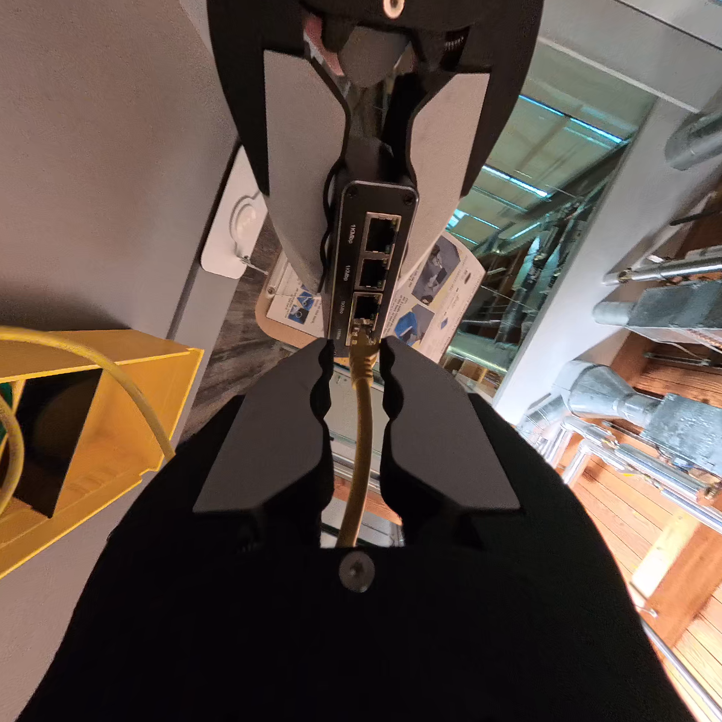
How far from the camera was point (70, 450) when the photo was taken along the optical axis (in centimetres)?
32.4

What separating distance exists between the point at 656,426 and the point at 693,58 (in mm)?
2801

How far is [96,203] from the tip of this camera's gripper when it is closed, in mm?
361

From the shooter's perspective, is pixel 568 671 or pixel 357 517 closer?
pixel 568 671

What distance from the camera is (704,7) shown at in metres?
2.093

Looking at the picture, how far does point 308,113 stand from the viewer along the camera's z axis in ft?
0.326

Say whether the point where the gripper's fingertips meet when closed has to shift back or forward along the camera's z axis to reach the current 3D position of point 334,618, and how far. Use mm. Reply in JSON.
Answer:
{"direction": "back", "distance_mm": 100}

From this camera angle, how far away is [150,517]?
0.062m

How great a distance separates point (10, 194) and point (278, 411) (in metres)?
0.346

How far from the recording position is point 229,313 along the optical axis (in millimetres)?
2309

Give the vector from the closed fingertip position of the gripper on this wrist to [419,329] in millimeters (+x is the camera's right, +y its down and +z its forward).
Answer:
(122, -58, 481)

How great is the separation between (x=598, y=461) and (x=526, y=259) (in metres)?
2.914

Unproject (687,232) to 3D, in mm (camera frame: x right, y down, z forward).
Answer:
(2777, -1090, 2579)

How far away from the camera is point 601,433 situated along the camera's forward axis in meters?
2.151

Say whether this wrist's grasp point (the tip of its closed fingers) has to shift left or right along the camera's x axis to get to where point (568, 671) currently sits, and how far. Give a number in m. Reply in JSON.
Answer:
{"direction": "right", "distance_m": 0.029}

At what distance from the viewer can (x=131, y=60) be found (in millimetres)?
292

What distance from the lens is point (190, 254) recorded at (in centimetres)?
48.9

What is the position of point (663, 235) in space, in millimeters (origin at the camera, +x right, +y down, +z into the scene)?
(2588, -1071, 2588)

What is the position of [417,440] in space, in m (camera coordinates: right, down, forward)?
(0.015, 0.021, 0.080)

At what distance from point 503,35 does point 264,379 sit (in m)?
0.132

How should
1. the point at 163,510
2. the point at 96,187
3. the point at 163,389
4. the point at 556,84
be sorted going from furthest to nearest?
1. the point at 556,84
2. the point at 163,389
3. the point at 96,187
4. the point at 163,510

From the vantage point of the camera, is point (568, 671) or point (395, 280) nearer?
point (568, 671)

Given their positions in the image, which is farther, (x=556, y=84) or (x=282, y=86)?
(x=556, y=84)

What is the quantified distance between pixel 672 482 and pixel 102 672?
235.3 cm

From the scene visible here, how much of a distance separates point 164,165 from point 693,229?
387.2 cm

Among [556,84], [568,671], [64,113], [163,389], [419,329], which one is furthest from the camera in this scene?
[556,84]

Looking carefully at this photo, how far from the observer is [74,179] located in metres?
0.289
